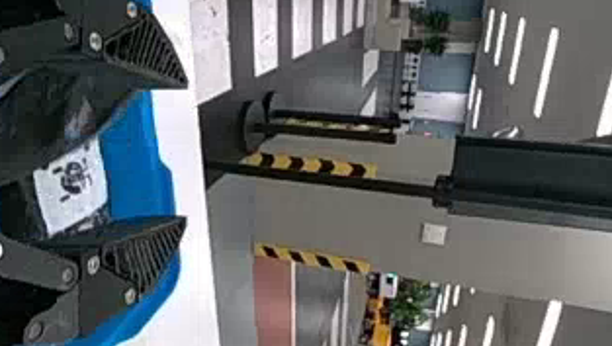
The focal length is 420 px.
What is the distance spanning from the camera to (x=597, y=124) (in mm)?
3988

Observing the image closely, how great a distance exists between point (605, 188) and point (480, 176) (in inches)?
17.00

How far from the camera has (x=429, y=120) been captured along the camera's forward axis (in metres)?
13.378

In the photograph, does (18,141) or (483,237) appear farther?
(483,237)

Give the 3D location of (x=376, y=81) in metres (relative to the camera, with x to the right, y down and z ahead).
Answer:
(1.444, -1.886, 8.534)

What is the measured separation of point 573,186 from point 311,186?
146.3cm

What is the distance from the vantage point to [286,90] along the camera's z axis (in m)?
3.232

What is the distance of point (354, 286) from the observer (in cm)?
802.5

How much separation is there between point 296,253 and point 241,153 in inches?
30.40

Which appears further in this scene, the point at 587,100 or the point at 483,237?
the point at 587,100

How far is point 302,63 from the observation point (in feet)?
11.425

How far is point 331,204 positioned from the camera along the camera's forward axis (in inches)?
103.44

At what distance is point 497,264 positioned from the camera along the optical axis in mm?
2467

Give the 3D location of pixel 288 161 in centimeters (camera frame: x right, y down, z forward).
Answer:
(-10.6, -7.5, 263.8)

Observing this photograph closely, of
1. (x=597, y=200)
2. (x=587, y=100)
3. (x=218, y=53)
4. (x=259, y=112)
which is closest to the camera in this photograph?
(x=597, y=200)

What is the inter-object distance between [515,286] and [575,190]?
3.923 feet

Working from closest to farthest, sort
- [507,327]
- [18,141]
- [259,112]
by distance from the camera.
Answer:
[18,141], [259,112], [507,327]

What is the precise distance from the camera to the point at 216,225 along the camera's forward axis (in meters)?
2.361

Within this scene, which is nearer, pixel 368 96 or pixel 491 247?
pixel 491 247

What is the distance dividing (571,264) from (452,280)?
66.4 cm

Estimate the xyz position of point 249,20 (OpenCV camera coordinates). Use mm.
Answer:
(-323, -876, 2397)

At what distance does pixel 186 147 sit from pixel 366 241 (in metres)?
2.235

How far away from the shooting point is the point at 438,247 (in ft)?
8.309
